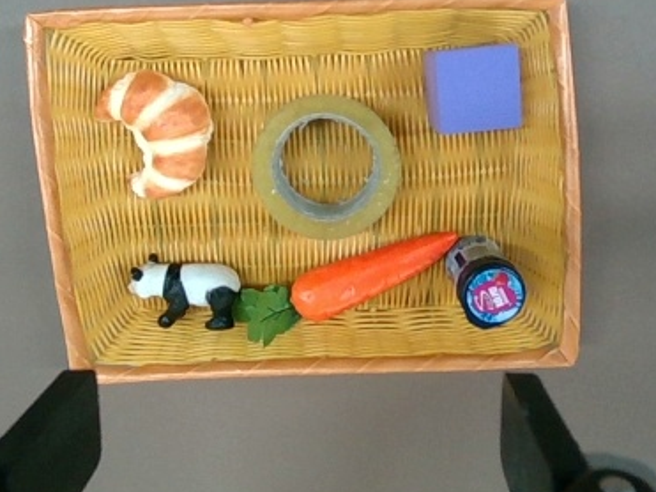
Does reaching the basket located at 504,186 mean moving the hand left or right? right
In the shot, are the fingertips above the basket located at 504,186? no
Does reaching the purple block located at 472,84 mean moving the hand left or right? right
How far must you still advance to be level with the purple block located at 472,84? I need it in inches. 13.5
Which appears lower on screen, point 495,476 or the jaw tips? point 495,476
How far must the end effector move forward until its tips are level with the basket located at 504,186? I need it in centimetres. 40.3
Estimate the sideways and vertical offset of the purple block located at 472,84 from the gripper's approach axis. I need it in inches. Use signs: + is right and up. [4.1, 3.3]
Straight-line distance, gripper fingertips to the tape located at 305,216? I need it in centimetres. 36.1
